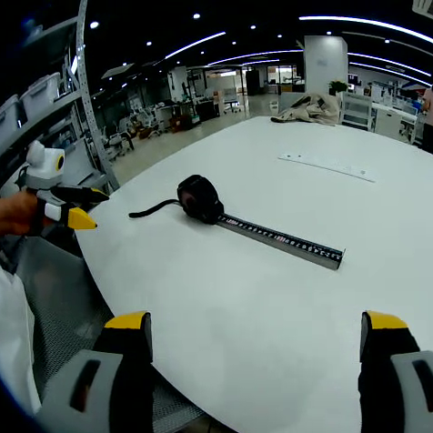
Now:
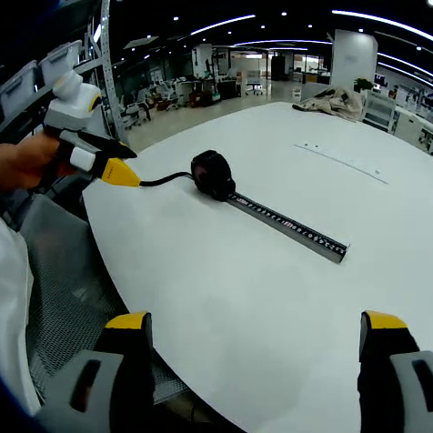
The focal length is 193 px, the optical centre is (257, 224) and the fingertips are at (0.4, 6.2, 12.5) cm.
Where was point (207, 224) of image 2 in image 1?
[199, 247]
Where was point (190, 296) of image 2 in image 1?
[189, 317]
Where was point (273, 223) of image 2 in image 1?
[265, 239]
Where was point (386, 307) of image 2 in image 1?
[386, 307]
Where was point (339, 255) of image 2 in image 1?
[335, 261]
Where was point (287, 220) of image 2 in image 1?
[279, 235]
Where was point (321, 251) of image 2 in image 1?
[317, 260]
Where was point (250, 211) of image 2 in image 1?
[241, 230]
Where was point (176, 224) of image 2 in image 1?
[168, 251]
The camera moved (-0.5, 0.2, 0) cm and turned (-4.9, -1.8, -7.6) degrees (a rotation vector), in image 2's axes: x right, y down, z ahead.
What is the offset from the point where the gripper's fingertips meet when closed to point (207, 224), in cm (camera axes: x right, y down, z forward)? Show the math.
In image 1: (199, 247)
Lens distortion: small
Without the rotation = (199, 247) rotated by (4.9, 1.8, 7.6) degrees = (204, 223)
Disparity in x = 204 - 207 = -3 px, too small to triangulate
Depth by eye ≈ 32.8 cm
Right of the camera = (x - centre x) × depth / focal length = (207 - 257) × 32.8 / 193 = -8.5 cm
Down from the camera = (y - centre y) × depth / focal length = (224 - 224) × 32.8 / 193 = 0.0 cm
Offset = (right, down, depth) - fingertips = (-8.5, 0.0, 32.8) - (0.4, 6.2, 12.5) = (-8.9, -6.2, 20.3) cm
Between the fingers? no
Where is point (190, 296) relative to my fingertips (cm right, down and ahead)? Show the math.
In image 1: (189, 317)
Lens distortion: too large to triangulate
Depth by eye ≈ 23.9 cm
Right of the camera ≈ -9.1 cm
Down from the camera ≈ 9.7 cm
Offset = (right, down, depth) - fingertips = (-9.1, 9.7, 23.9) - (0.4, 6.2, 12.5) = (-9.5, 3.5, 11.4) cm
Between the fingers? no
